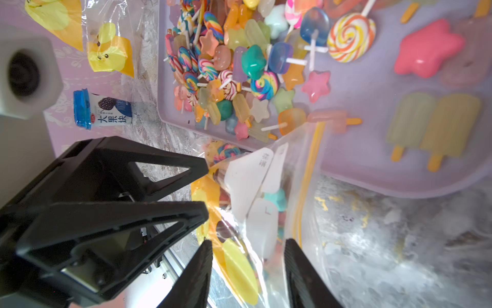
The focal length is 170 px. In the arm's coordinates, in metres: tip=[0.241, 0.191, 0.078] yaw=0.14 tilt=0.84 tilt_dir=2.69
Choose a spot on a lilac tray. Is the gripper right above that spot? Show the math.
Lilac tray: pixel (368, 89)
Going straight down, the gripper lands at: (263, 239)
Offset right in the picture ≈ 0.044 m
Offset up in the picture ≈ 0.087 m
Picture right, in the arm's axes = (cos(yaw), sin(yaw)) = (cos(0.14), sin(0.14)) = (0.990, 0.140)
Picture up, in the arm's axes = (-sin(yaw), cos(yaw)) = (-0.140, 0.990)
Move = offset right × picture right + offset up × picture up = 0.044 × (0.990, 0.140) + 0.087 × (-0.140, 0.990) = (0.031, 0.092) m
New position = tip + move = (0.241, 0.191) + (0.031, 0.092) = (0.272, 0.283) m
Distance to move = √(0.031² + 0.092²) = 0.097 m
Lined up (within 0.02 m)? 0.097 ≥ 0.02, so no
